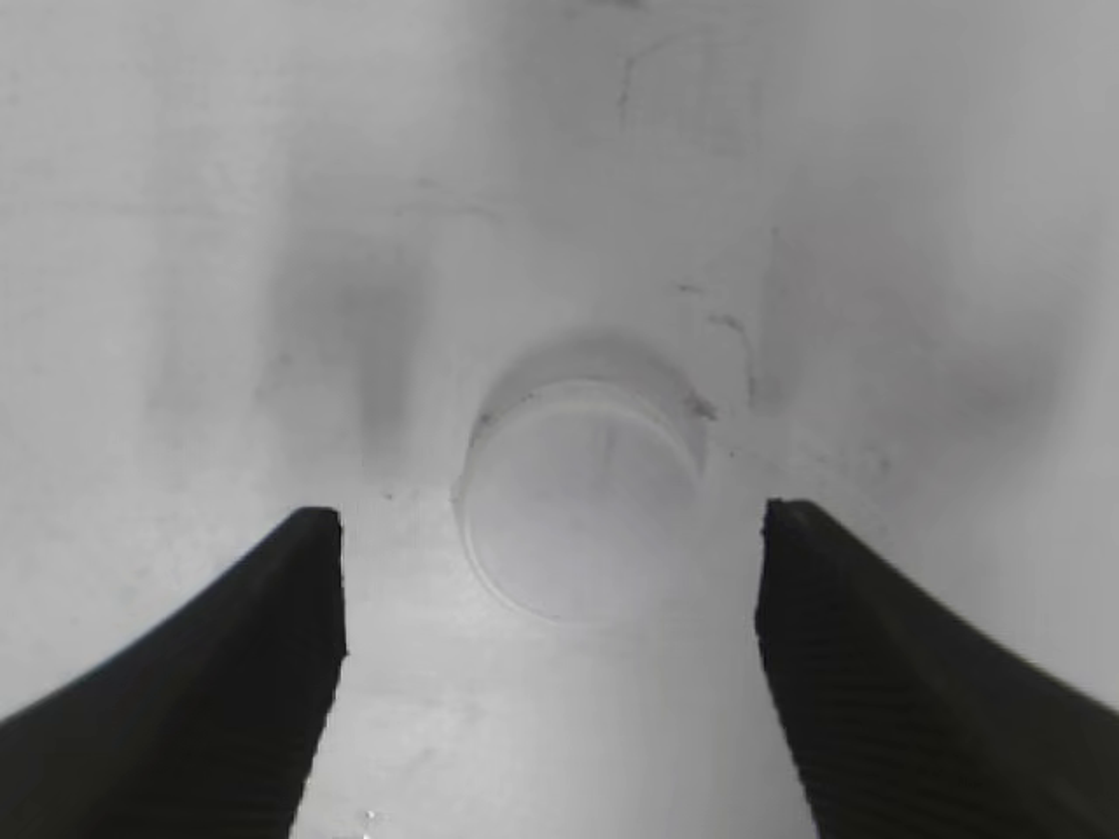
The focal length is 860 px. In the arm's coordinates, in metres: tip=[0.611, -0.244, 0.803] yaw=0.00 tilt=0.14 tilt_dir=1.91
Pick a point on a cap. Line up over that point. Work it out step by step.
Cap: at (581, 500)
Going straight down, the gripper lands at: (558, 506)
Gap right in the image ≈ 0.004 m
Gap up in the image ≈ 0.001 m
Image right, in the arm's axes = (cos(yaw), sin(yaw)) = (cos(0.00), sin(0.00)) = (1.000, 0.000)
Image up, in the arm's axes = (-sin(yaw), cos(yaw)) = (0.000, 1.000)
Move = gap right * image right + gap up * image up = 0.004 * (1.000, 0.000) + 0.001 * (0.000, 1.000) = (0.004, 0.001) m
Target = tip + move = (0.611, -0.244) + (0.004, 0.001) = (0.615, -0.243) m
Length of the move = sqrt(0.004^2 + 0.001^2) = 0.004 m
Already lined up (within 0.02 m)? 0.004 < 0.02, so yes
